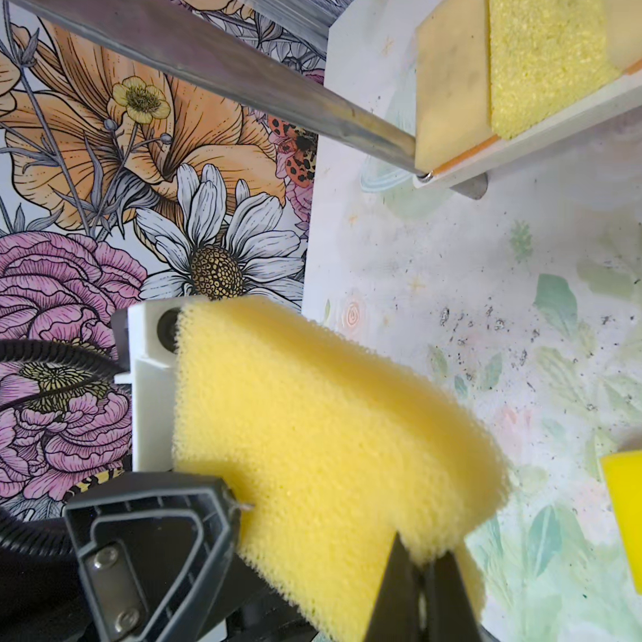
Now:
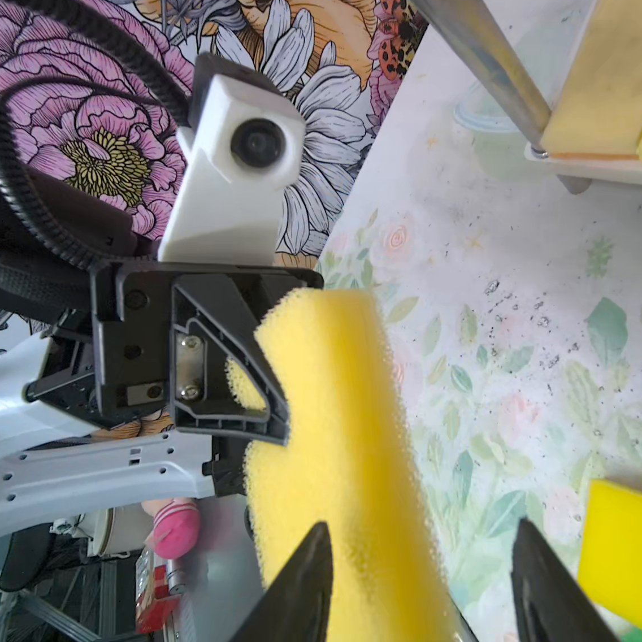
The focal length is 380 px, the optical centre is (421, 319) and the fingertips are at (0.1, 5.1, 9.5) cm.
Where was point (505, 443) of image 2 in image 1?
[513, 463]
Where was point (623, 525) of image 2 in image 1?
out of view
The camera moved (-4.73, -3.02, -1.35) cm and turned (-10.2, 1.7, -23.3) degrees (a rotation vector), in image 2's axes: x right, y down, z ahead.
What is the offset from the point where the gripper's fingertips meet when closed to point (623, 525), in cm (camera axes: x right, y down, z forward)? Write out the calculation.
Match in image 1: out of view, so can't triangulate
Estimated depth ≈ 24.6 cm
Right of the camera ≈ 13.1 cm
Down from the camera ≈ 12.5 cm
From the fingertips = (right, down, depth) - fingertips = (13.1, 12.5, 24.6) - (0.1, 5.1, 9.5) = (13.0, 7.4, 15.1) cm
Would closing now pinch that exact spot? no
